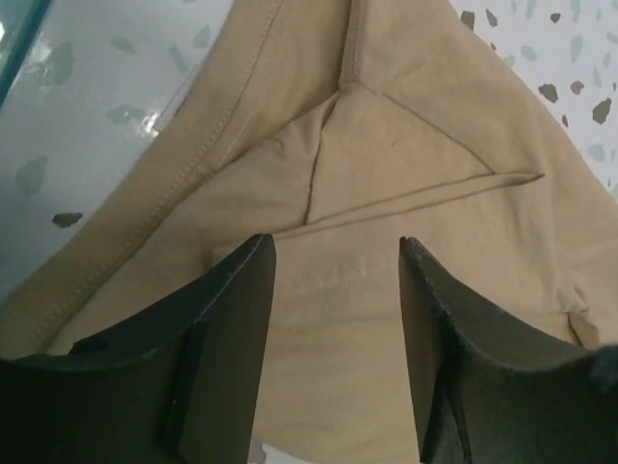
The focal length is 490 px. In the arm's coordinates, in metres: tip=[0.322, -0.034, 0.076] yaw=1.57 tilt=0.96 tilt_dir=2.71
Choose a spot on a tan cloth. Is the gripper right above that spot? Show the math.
Tan cloth: pixel (347, 123)
Going straight down, the gripper lands at: (259, 224)
Error right in the picture ≈ 0.037 m
Error up in the picture ≈ 0.043 m
Picture right, in the arm's axes = (cos(yaw), sin(yaw)) = (cos(1.57), sin(1.57)) = (0.001, 1.000)
Picture up, in the arm's axes = (-sin(yaw), cos(yaw)) = (-1.000, 0.001)
Move = error right * picture right + error up * picture up = 0.037 * (0.001, 1.000) + 0.043 * (-1.000, 0.001) = (-0.043, 0.037) m
Goal = tip + move = (0.322, -0.034) + (-0.043, 0.037) = (0.279, 0.003) m
Length of the move = sqrt((-0.043)^2 + 0.037^2) = 0.057 m
Lined up (within 0.02 m)? 0.057 >= 0.02, so no
